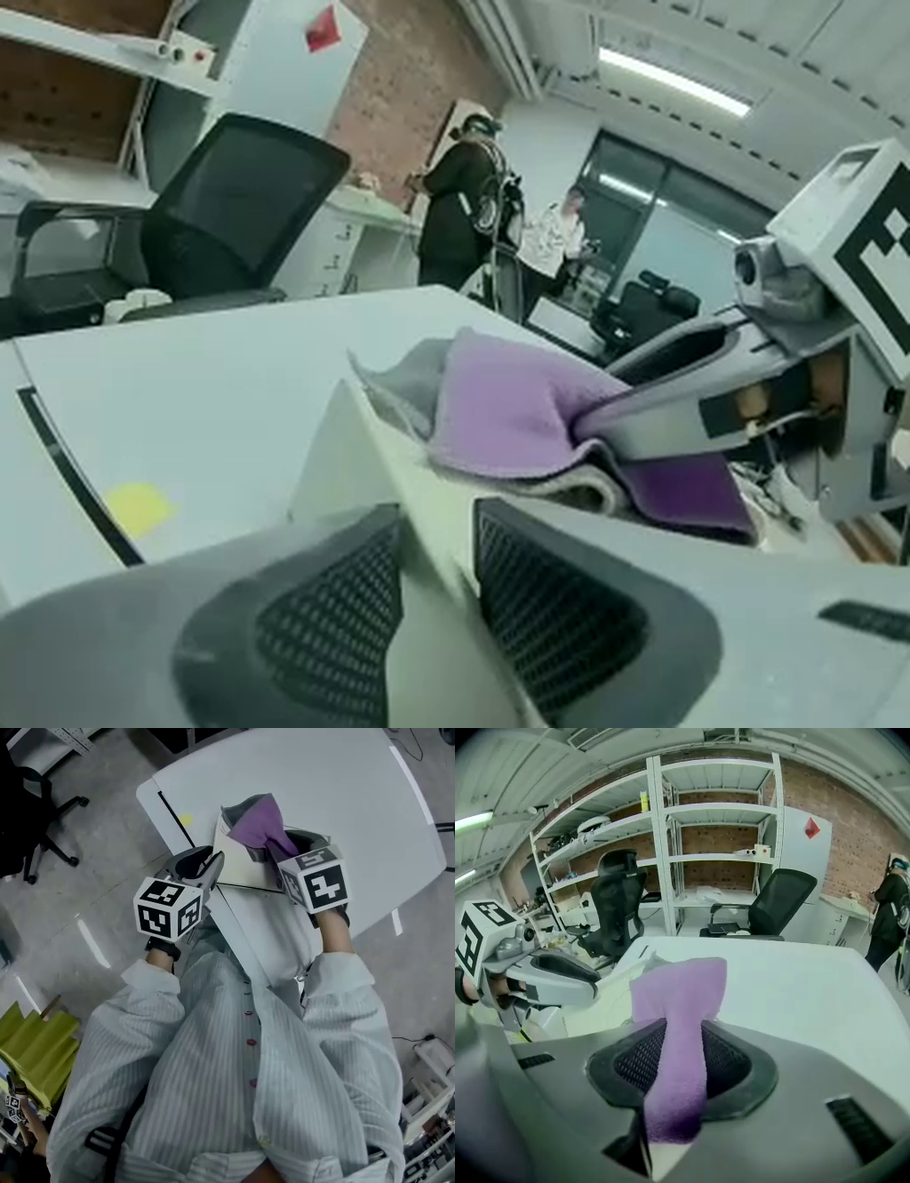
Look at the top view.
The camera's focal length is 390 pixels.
**Quick one: depth of the point at (x=707, y=225)?**
~4.01 m

**Quick one: depth of the point at (x=577, y=486)?**
~0.19 m

**Quick one: depth of the point at (x=168, y=452)?**
~0.18 m

